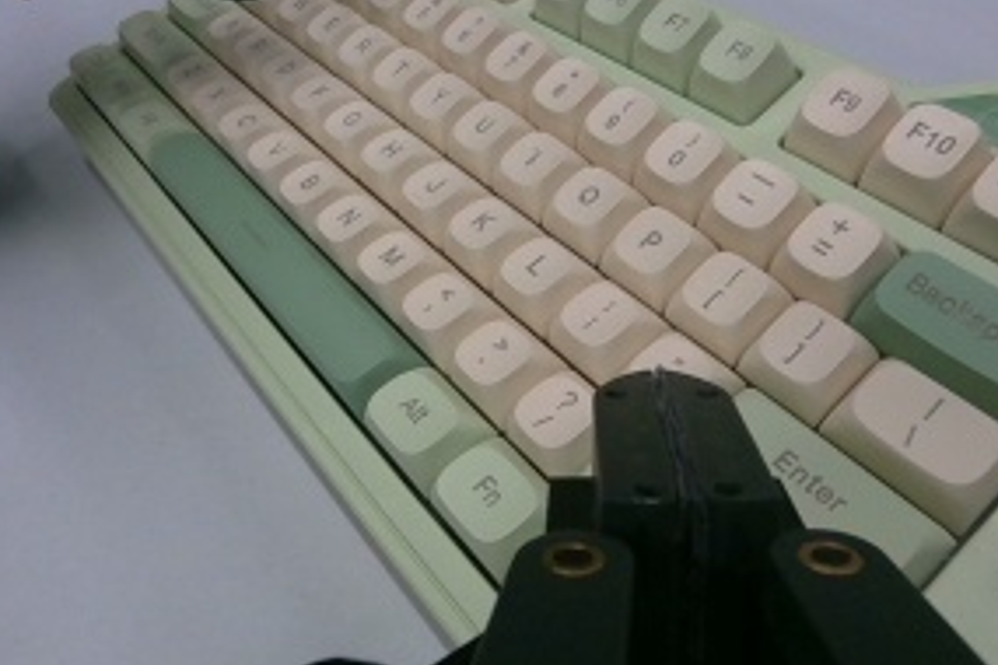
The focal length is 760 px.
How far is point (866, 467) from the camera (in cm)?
12.2
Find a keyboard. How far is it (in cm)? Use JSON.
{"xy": [499, 183], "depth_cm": 17.3}
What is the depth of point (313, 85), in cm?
20.4
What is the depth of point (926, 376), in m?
0.12
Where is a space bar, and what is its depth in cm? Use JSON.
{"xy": [355, 344], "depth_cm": 15.6}
